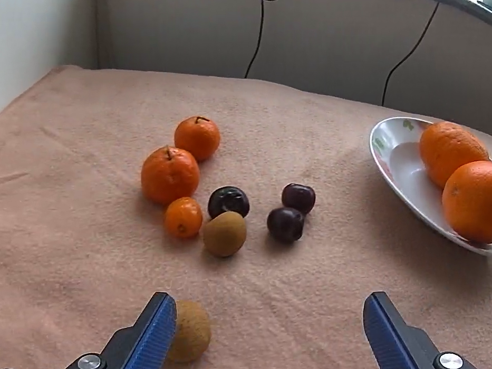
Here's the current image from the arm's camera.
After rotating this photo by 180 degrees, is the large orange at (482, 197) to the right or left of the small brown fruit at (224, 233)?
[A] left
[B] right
A
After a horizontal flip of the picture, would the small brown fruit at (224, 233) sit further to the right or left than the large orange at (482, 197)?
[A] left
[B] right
B
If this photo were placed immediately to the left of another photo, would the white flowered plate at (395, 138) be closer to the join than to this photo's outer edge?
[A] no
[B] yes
B
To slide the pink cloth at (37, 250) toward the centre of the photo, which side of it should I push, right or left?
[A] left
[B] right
A
